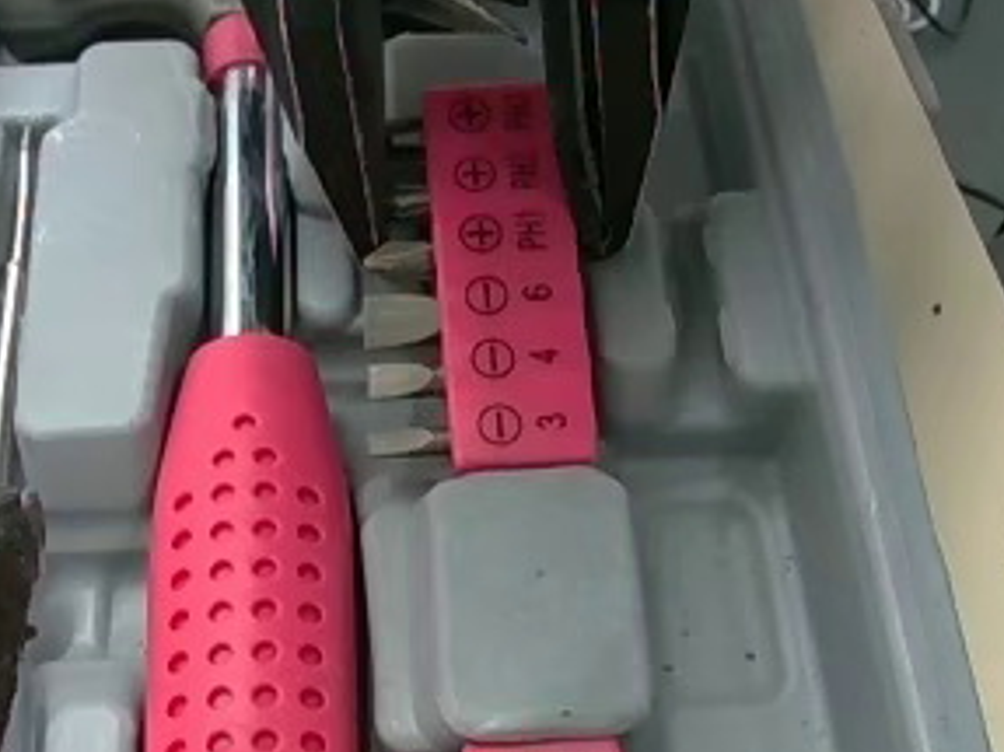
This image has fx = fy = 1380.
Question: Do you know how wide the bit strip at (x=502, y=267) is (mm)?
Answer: Maybe 17 mm.

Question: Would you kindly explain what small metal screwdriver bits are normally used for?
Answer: They are normally fitted into a driver to tighten or loosen screws.

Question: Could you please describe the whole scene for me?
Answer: A grey moulded tray holds a tool with a pink, dimpled handle and a metal shaft, next to a pink holder with metal bits sticking out of its side. Two dark gripper fingers reach in from the top, on either side of the holder. A beige surface can be seen along the right side.

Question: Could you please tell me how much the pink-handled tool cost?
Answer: Sorry, I can't tell from a photo.

